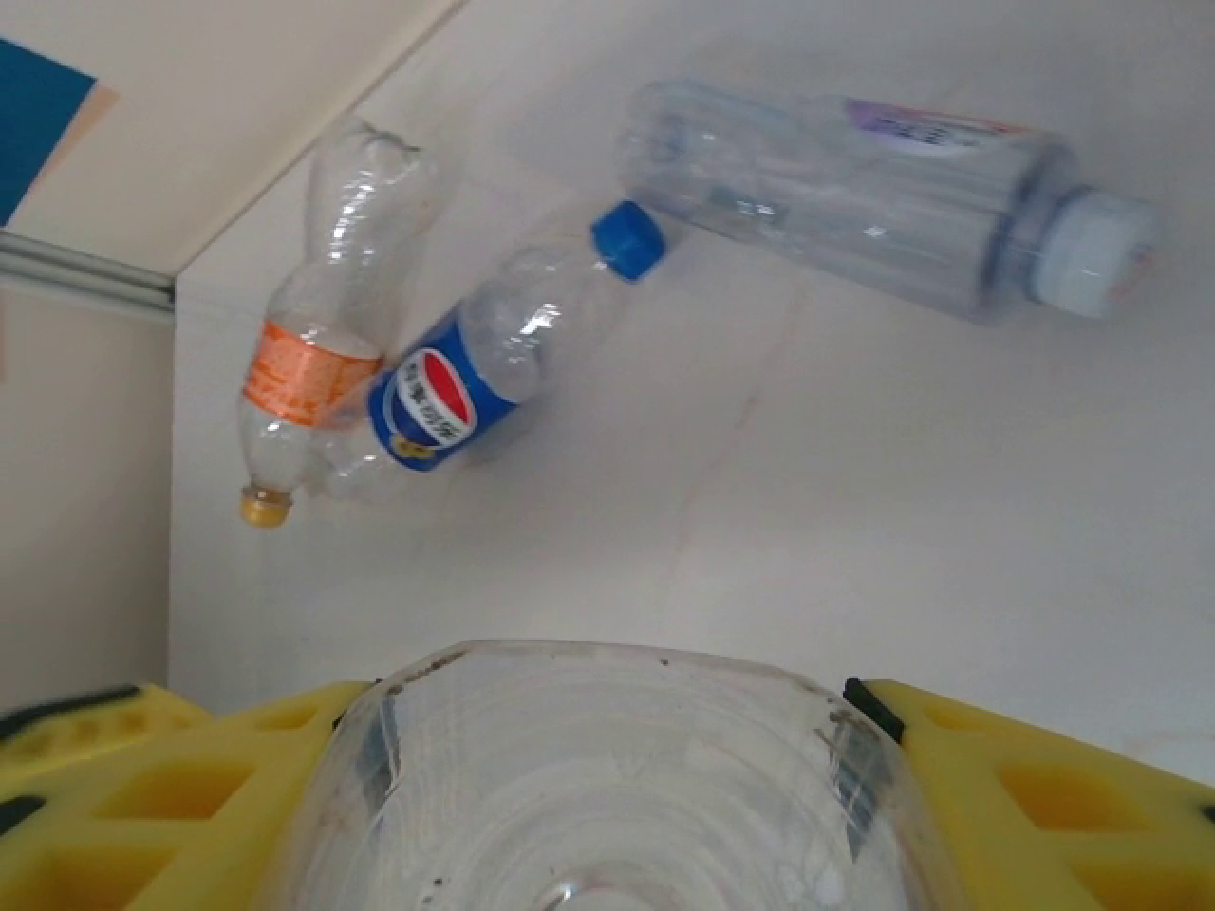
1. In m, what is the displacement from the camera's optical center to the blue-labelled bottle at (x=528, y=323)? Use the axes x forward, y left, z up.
[0.333, 0.033, 0.059]
